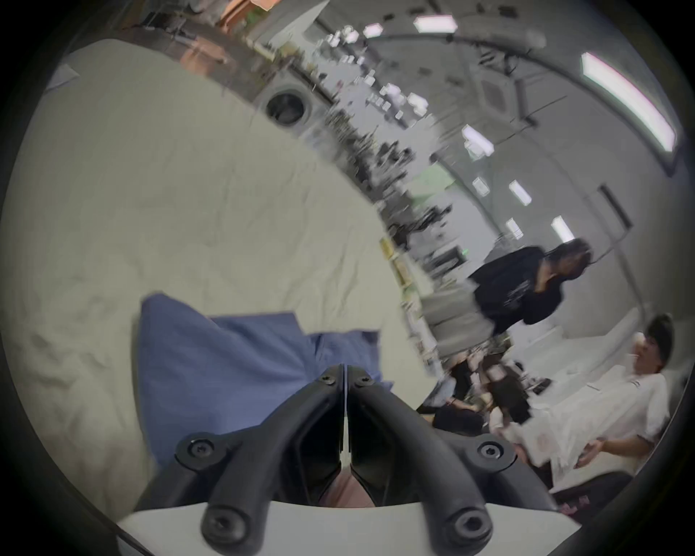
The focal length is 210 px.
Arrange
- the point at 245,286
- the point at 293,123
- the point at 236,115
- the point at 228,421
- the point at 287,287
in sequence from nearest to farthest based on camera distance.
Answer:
the point at 228,421 → the point at 245,286 → the point at 287,287 → the point at 236,115 → the point at 293,123

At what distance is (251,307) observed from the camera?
0.898 ft

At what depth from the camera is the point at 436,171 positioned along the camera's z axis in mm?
5097

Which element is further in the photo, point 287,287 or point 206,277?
point 287,287

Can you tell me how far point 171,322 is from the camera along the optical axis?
0.166 metres

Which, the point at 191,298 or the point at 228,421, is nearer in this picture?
the point at 228,421

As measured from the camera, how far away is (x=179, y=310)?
0.595 ft

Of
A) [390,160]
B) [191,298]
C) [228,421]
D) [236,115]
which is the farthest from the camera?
[390,160]

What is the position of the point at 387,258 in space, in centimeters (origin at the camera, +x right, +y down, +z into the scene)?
(19.8, -10.0, 100.4)

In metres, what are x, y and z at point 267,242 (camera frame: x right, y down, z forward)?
(-0.151, -0.068, 0.361)

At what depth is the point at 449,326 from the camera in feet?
3.287

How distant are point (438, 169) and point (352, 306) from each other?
6196 mm

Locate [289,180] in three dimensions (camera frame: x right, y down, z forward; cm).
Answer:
(-17.2, -28.5, 53.9)

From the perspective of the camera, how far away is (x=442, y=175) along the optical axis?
194.04 inches

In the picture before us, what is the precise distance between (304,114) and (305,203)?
158.3 centimetres

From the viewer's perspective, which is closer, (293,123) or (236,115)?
(236,115)

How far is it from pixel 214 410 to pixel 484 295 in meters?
1.147

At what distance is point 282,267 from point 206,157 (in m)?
0.288

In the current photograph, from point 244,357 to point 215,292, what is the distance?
0.305 ft

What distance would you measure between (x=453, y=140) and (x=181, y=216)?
8620mm

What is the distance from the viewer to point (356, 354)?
41.8 cm

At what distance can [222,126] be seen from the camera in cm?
37.9

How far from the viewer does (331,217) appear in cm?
65.2
